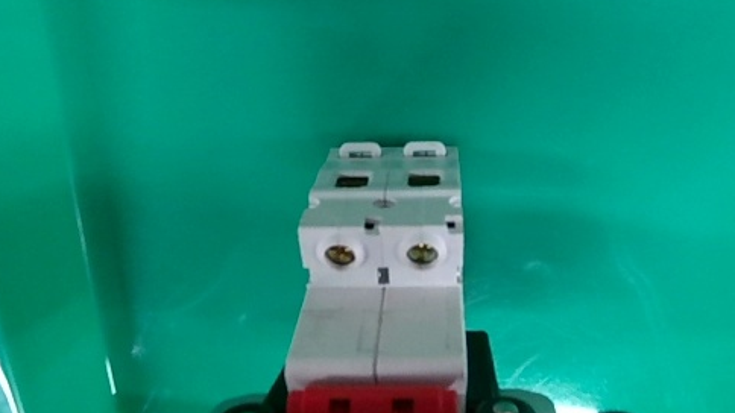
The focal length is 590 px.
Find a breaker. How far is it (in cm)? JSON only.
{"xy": [377, 353], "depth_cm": 11.7}
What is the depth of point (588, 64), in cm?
15.1
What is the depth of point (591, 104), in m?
0.156
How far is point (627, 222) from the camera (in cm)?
17.2
